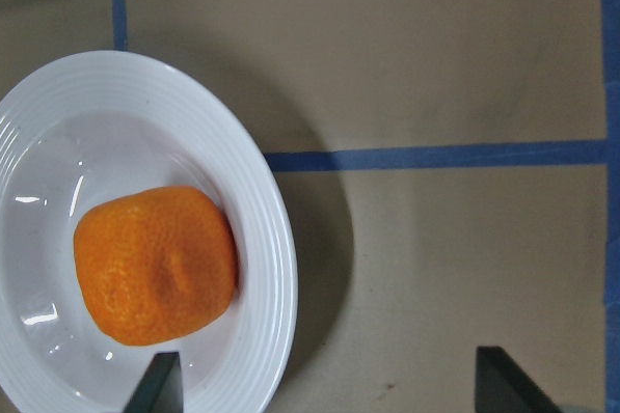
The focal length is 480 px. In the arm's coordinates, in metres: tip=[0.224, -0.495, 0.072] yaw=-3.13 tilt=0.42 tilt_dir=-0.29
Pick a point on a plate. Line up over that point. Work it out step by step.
Plate: at (102, 126)
Where the gripper would land: (377, 307)
Error right in the image ≈ -0.140 m
Error up in the image ≈ 0.094 m
Image right, in the arm's axes = (cos(yaw), sin(yaw)) = (cos(-3.13), sin(-3.13)) = (-1.000, -0.012)
Image up, in the arm's axes = (-sin(yaw), cos(yaw)) = (0.012, -1.000)
Move = error right × image right + error up × image up = -0.140 × (-1.000, -0.012) + 0.094 × (0.012, -1.000) = (0.141, -0.092) m
Goal = tip + move = (0.224, -0.495) + (0.141, -0.092) = (0.365, -0.587) m
Length of the move = √(0.141² + (-0.092)²) = 0.168 m
Lined up before the move (within 0.02 m)? 0.168 ≥ 0.02, so no
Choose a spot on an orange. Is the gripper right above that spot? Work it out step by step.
Orange: at (155, 252)
Where the gripper would land: (377, 307)
Error right in the image ≈ -0.076 m
Error up in the image ≈ 0.033 m
Image right, in the arm's axes = (cos(yaw), sin(yaw)) = (cos(-3.13), sin(-3.13)) = (-1.000, -0.012)
Image up, in the arm's axes = (-sin(yaw), cos(yaw)) = (0.012, -1.000)
Move = error right × image right + error up × image up = -0.076 × (-1.000, -0.012) + 0.033 × (0.012, -1.000) = (0.076, -0.032) m
Goal = tip + move = (0.224, -0.495) + (0.076, -0.032) = (0.300, -0.527) m
Length of the move = √(0.076² + (-0.032)²) = 0.082 m
Lined up (within 0.02 m)? 0.082 ≥ 0.02, so no
